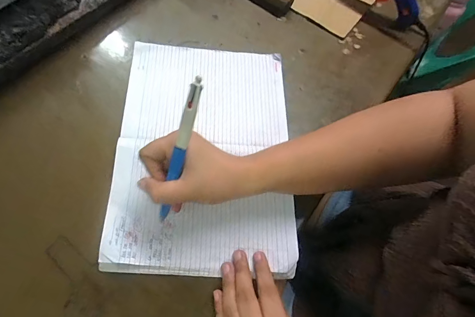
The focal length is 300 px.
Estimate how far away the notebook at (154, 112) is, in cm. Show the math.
Endpoints: (197, 48), (197, 277)
Real size ≈ 27.1 cm
Size in the image = 277 - 48 = 229 px
Depth = focal length * real size / size in the image = 300 * 27.1 / 229 = 35.5 cm
